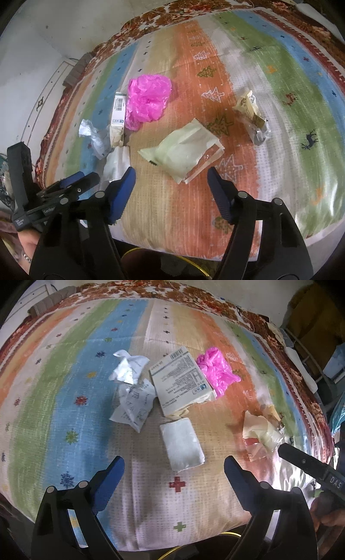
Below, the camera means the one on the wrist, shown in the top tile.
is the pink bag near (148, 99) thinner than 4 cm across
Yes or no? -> No
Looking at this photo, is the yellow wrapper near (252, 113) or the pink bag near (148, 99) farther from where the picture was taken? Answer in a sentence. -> Given the yellow wrapper near (252, 113) and the pink bag near (148, 99), the farther one from the lens is the pink bag.
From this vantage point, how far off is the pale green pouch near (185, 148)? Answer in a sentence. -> The depth at the pale green pouch near (185, 148) is 13.7 cm.
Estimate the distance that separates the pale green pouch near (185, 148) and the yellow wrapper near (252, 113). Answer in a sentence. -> Between the pale green pouch near (185, 148) and the yellow wrapper near (252, 113), the distance is 9.9 cm.
